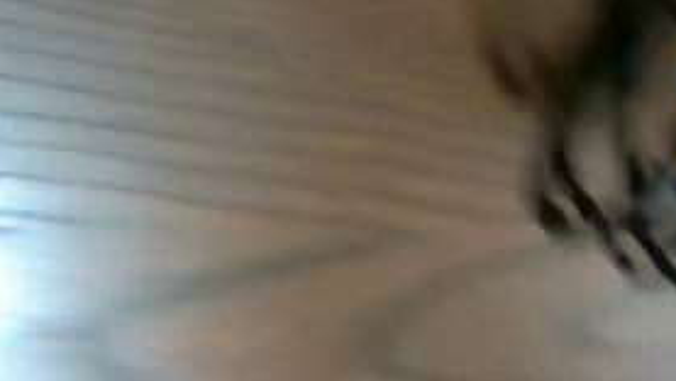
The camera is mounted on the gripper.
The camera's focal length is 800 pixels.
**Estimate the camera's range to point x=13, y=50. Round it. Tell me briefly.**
Roughly 7 in from the viewpoint.

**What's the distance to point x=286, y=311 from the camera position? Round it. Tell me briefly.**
Roughly 10 in.

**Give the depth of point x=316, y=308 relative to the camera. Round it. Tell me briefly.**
Around 10 in.

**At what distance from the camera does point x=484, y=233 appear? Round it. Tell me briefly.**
The camera is 11 in from point x=484, y=233.

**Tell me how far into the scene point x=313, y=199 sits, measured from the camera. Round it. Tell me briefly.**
I'd say 9 in.

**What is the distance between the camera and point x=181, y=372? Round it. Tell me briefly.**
10 in.

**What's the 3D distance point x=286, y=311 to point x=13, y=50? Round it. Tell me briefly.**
roughly 5 in

